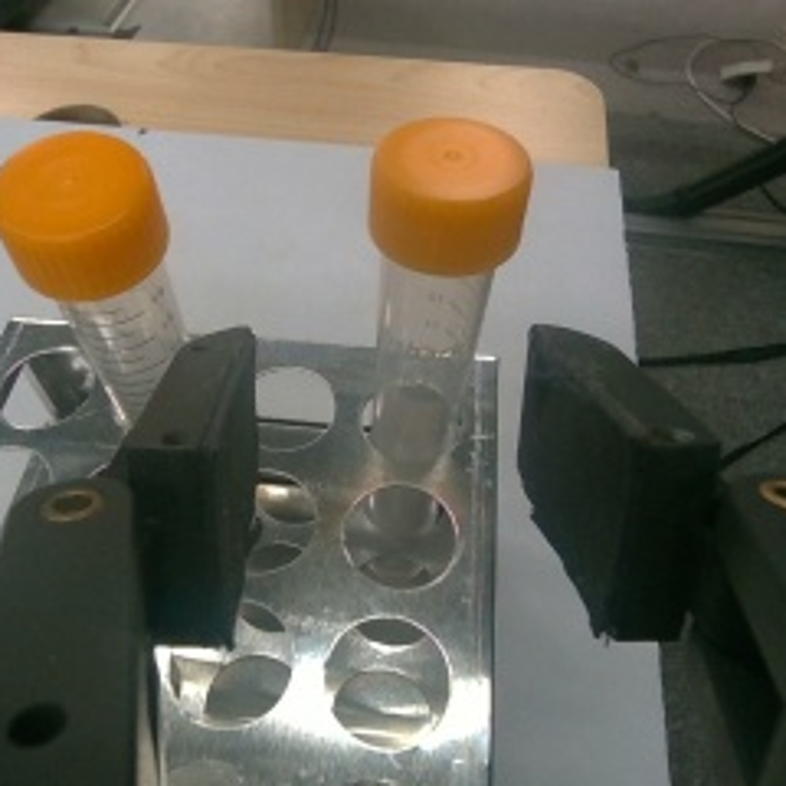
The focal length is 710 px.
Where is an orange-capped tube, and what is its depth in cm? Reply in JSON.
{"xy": [76, 214], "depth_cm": 8.7}
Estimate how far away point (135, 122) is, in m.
0.34
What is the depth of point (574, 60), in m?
1.59
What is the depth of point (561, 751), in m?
0.17
